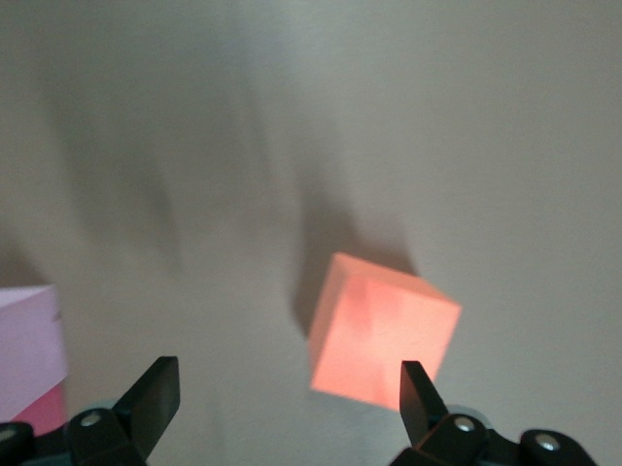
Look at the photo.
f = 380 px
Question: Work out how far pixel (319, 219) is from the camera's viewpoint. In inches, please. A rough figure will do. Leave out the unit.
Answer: 9

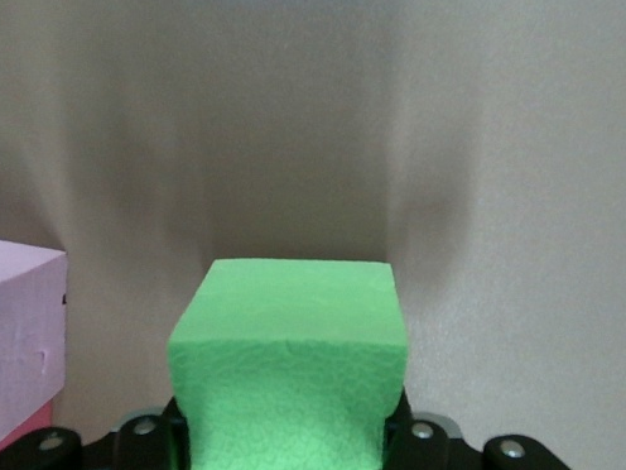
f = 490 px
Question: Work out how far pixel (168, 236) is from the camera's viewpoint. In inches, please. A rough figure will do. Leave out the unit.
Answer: 7

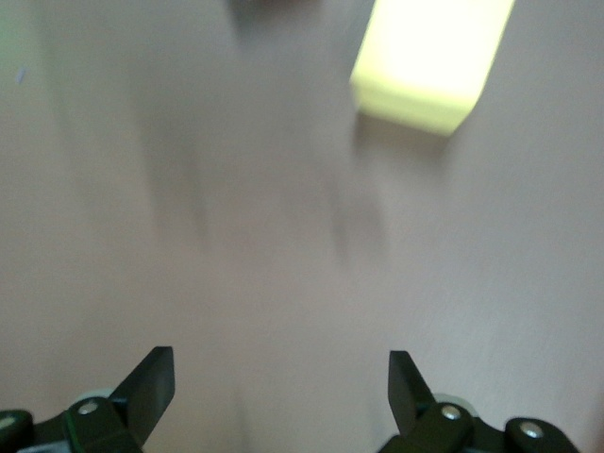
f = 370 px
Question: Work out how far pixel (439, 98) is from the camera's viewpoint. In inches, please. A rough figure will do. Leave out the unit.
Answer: 7

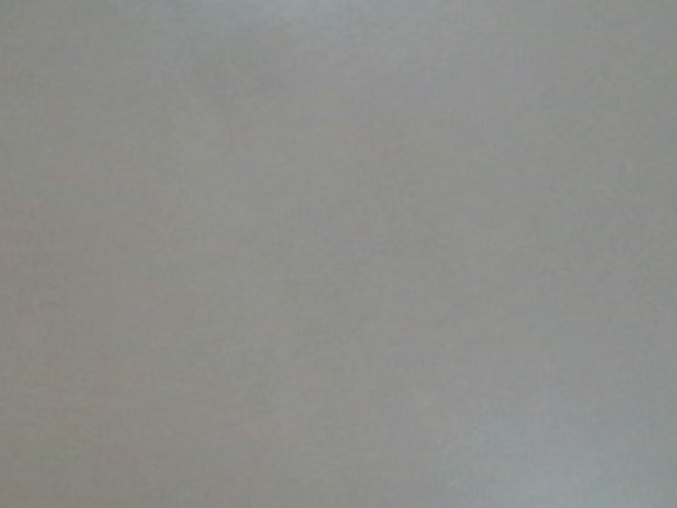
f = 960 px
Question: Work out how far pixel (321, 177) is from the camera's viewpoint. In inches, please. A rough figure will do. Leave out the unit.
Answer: 16

